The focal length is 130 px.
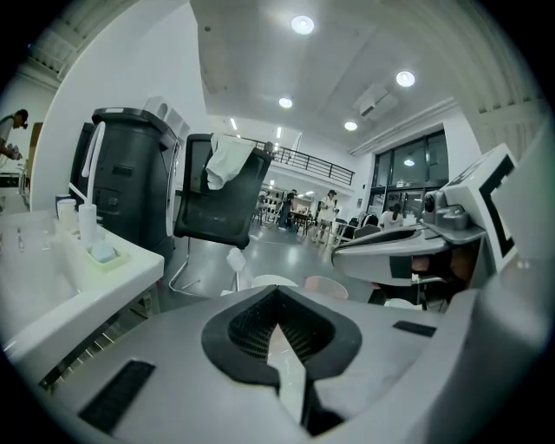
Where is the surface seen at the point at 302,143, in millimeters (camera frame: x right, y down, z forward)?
(1274, -3728, 5639)

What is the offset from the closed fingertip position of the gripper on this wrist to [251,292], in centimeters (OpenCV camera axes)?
(-2.6, 0.1, -1.9)

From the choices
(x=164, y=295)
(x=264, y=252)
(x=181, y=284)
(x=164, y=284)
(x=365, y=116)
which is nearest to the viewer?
(x=164, y=295)

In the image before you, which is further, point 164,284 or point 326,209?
point 326,209

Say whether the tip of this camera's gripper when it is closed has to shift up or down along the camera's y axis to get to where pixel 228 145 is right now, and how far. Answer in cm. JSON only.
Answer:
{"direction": "up", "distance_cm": 41.6}

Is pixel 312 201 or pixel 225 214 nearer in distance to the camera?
pixel 225 214

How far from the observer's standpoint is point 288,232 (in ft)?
13.96

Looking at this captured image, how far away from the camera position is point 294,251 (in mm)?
2515

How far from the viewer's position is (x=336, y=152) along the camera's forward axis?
226.64 inches

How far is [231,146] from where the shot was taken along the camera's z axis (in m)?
0.55

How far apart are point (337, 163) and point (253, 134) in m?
4.33

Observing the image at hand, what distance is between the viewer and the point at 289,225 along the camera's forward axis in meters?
4.89

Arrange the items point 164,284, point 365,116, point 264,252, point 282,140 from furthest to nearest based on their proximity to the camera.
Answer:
point 282,140 > point 365,116 > point 264,252 > point 164,284

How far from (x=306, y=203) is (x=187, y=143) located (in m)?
5.68

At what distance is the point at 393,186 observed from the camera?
12.795 feet

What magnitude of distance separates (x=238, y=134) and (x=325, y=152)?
4294 mm

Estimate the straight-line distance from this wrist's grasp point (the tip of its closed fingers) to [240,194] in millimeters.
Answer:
713

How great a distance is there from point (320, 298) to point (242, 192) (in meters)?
0.74

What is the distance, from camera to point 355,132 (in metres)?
4.62

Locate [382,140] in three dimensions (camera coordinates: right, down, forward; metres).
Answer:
(4.456, -3.355, 4.009)

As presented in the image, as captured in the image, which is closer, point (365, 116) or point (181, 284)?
point (181, 284)

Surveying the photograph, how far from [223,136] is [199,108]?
9.867ft

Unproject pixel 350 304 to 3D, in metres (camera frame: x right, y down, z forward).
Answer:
(0.045, 0.050, 0.065)

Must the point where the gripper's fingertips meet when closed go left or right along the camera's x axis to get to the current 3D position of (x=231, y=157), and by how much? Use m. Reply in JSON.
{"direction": "left", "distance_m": 0.211}

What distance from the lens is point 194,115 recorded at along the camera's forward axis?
207.2cm

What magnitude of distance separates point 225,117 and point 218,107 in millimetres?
566

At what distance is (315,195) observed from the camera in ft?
19.78
